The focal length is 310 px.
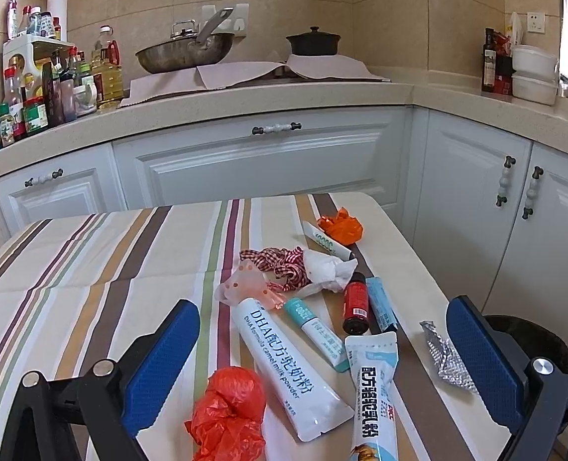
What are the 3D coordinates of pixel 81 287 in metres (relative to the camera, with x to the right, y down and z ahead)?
(-0.270, 0.077, 0.335)

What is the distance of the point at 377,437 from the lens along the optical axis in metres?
0.145

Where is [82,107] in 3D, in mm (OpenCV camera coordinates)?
(-554, -316, 641)

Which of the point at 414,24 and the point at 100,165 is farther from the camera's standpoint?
the point at 414,24

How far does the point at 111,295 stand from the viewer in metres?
0.321

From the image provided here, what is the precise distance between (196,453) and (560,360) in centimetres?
56.0

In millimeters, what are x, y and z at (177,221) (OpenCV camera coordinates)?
(-175, -14, 483)

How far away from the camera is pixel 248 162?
0.722m

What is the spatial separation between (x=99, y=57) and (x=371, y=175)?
3.090 feet

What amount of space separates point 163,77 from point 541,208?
975 millimetres

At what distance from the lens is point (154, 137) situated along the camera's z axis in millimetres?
622

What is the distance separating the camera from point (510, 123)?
467mm

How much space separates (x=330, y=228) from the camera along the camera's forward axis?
0.381 meters

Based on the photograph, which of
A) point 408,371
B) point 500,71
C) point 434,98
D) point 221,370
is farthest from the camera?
point 500,71

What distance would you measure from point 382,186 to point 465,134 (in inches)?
12.26

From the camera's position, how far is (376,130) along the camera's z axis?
0.779 metres

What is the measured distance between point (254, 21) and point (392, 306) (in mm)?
1180

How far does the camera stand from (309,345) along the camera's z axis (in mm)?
254

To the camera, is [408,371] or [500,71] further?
[500,71]

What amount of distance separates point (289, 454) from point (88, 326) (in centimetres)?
24.7

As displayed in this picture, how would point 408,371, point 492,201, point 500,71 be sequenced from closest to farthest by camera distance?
1. point 408,371
2. point 492,201
3. point 500,71

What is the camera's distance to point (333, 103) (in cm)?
69.3

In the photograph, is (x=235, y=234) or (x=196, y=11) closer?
(x=235, y=234)
